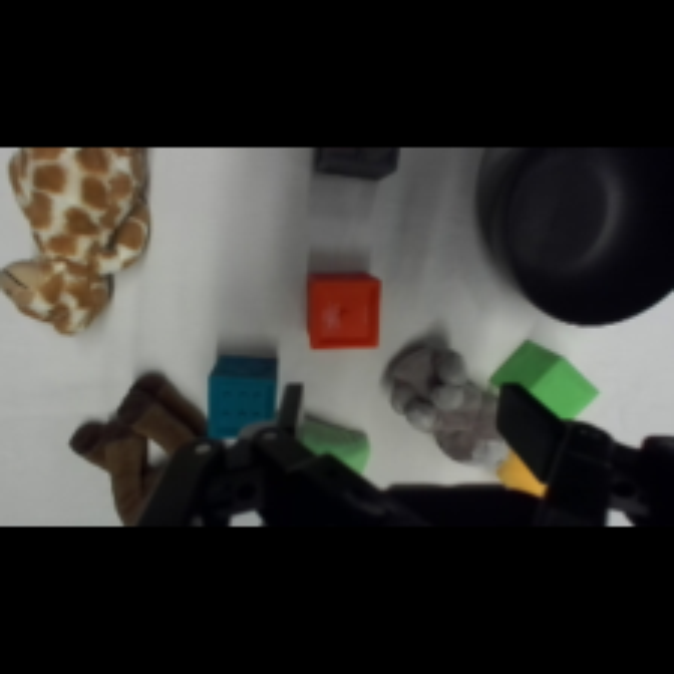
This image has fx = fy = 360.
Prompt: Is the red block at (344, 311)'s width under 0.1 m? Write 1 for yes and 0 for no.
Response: 1

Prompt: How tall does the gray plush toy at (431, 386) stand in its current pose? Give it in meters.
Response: About 0.070 m.

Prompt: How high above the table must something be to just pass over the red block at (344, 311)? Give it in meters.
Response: About 0.053 m.

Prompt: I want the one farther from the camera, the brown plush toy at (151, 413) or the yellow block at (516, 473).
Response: The yellow block.

